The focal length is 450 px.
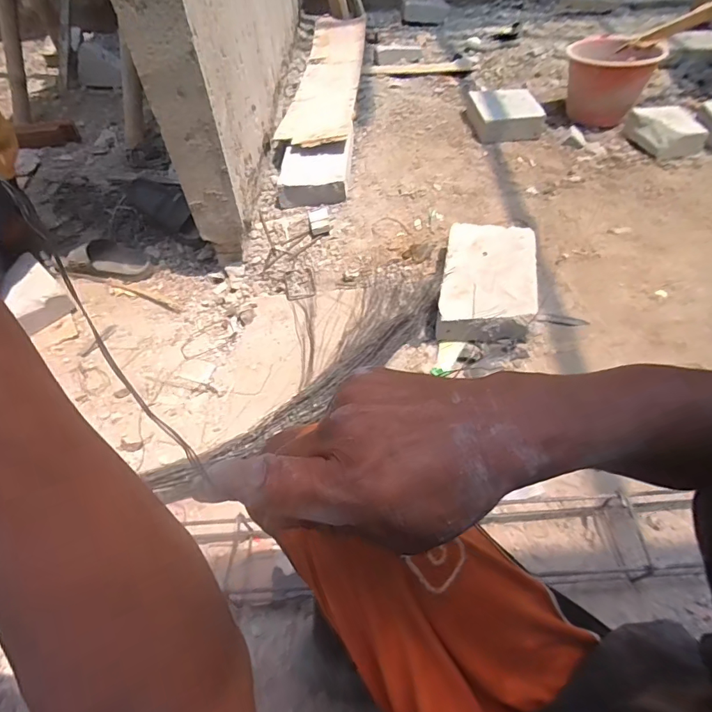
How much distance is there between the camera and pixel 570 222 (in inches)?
45.87

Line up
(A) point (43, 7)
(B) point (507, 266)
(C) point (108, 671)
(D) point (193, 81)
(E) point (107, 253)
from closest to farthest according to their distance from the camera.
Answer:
(C) point (108, 671)
(D) point (193, 81)
(B) point (507, 266)
(E) point (107, 253)
(A) point (43, 7)

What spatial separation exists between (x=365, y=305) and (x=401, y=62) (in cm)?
129.9

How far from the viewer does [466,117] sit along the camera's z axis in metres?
1.517

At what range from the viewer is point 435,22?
6.814ft

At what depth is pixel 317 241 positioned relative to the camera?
4.039ft

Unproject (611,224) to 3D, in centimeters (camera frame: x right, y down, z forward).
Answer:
(65.5, -33.9, 115.6)

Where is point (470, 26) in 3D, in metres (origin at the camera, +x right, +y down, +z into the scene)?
(0.535, -1.545, 2.113)

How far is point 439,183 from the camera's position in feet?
4.308

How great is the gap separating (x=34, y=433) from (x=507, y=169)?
4.656 ft

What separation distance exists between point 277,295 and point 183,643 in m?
0.934

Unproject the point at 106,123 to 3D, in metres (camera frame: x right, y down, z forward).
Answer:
(-0.895, -0.835, 1.615)

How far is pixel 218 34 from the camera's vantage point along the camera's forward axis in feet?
3.000

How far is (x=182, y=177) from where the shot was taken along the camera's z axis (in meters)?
0.957

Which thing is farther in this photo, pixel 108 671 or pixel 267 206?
pixel 267 206

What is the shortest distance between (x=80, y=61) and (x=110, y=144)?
1.855ft

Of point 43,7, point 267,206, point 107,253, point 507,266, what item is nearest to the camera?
point 507,266

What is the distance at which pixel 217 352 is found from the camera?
1028 mm

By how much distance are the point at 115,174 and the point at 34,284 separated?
54.7 centimetres

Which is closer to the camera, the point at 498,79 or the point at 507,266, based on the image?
the point at 507,266

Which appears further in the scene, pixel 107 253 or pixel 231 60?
pixel 107 253

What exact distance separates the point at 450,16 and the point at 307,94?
42.85 inches

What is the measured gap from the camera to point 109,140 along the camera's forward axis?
1.527 metres
